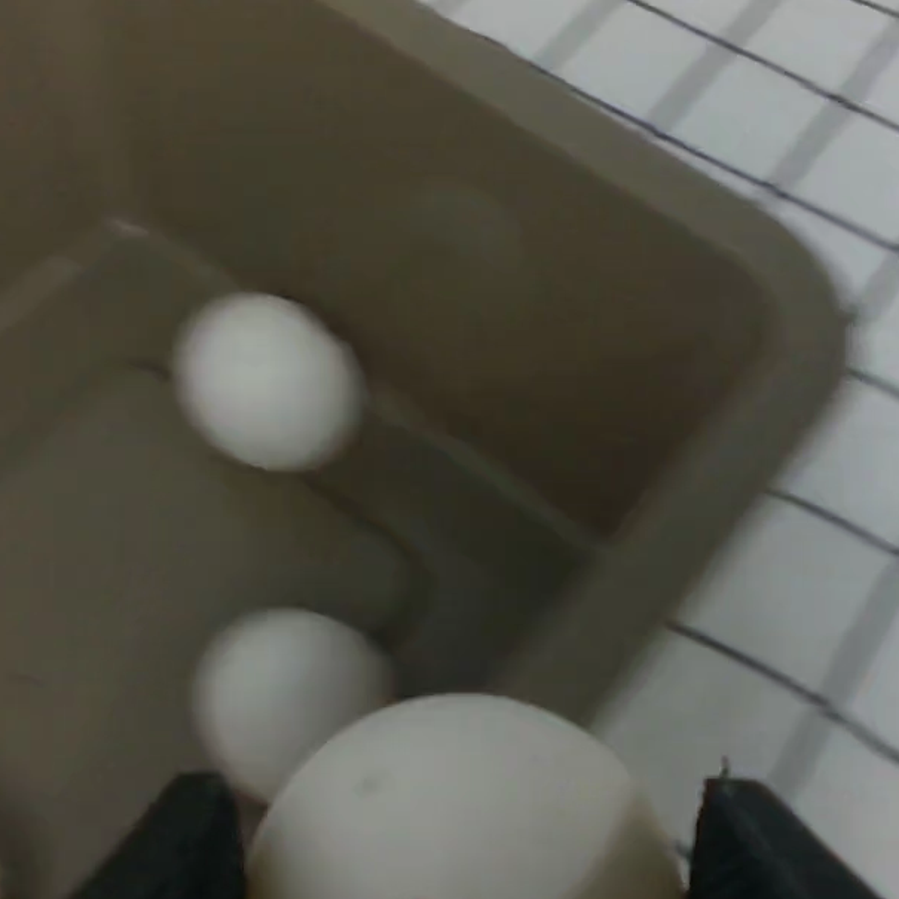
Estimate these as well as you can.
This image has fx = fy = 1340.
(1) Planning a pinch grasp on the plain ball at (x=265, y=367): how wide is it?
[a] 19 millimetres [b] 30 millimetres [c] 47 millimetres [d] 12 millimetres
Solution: [c]
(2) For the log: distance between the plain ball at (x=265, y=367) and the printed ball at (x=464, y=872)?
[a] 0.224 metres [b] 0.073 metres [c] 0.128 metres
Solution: [a]
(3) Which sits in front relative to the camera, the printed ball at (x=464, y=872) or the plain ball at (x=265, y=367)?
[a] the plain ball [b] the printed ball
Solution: [b]
